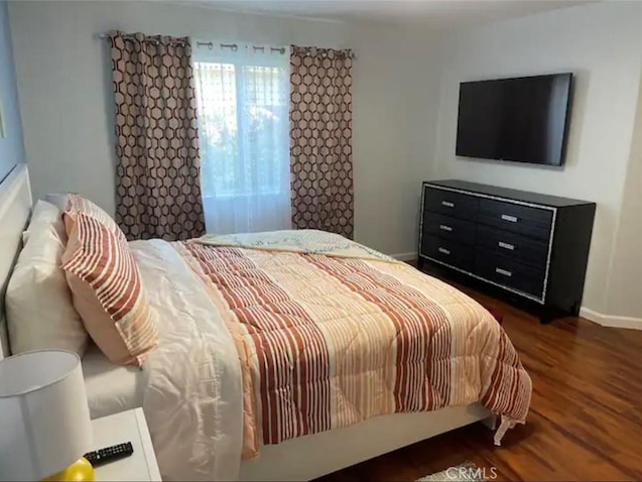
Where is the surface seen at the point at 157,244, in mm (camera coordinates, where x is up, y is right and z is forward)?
(-21, -997, 2872)

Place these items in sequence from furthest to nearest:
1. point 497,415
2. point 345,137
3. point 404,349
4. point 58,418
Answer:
point 345,137
point 497,415
point 404,349
point 58,418

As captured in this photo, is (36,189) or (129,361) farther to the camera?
(36,189)

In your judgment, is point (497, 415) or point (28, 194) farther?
point (28, 194)

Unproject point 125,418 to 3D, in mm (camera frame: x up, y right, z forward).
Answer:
(-509, -560, 1347)

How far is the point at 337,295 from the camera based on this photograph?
2123 millimetres

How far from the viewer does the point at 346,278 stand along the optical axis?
2365 mm

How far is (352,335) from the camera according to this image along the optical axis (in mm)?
1792

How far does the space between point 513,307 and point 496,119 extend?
161cm

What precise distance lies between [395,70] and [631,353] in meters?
3.07

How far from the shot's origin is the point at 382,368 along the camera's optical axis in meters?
1.84

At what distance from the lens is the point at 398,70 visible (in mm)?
4524

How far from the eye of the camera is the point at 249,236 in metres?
3.18

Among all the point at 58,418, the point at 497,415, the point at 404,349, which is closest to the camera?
the point at 58,418

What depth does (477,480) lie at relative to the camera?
6.29ft

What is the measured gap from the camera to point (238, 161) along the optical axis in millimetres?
3974

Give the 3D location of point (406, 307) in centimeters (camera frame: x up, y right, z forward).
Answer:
(-28, 36, 200)

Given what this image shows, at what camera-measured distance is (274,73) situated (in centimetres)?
395

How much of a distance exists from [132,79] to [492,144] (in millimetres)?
2997

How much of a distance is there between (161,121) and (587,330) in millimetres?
3484

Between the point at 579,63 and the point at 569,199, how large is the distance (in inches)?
39.5

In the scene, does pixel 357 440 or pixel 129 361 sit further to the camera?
pixel 357 440

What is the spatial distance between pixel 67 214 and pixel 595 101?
11.4 feet
